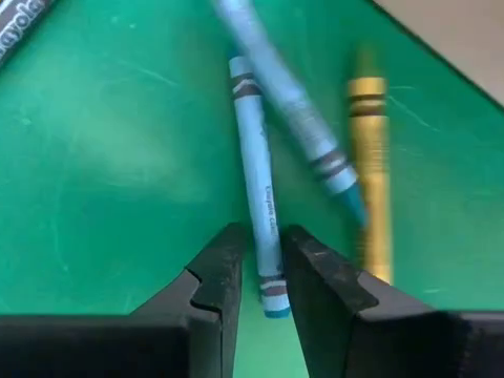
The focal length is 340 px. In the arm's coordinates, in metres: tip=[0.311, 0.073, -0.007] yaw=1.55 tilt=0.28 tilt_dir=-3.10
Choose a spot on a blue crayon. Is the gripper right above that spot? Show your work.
Blue crayon: pixel (255, 153)
Spot straight below the gripper: (269, 243)
Error right in the image ≈ -0.005 m
Error up in the image ≈ 0.028 m
Image right, in the arm's axes = (cos(yaw), sin(yaw)) = (cos(1.55), sin(1.55)) = (0.021, 1.000)
Image up, in the arm's axes = (-sin(yaw), cos(yaw)) = (-1.000, 0.021)
Move = error right × image right + error up × image up = -0.005 × (0.021, 1.000) + 0.028 × (-1.000, 0.021) = (-0.028, -0.004) m
New position = tip + move = (0.311, 0.073) + (-0.028, -0.004) = (0.283, 0.069) m
Distance to move = √((-0.028)² + (-0.004)²) = 0.028 m
Lined up (within 0.02 m)? 0.028 ≥ 0.02, so no
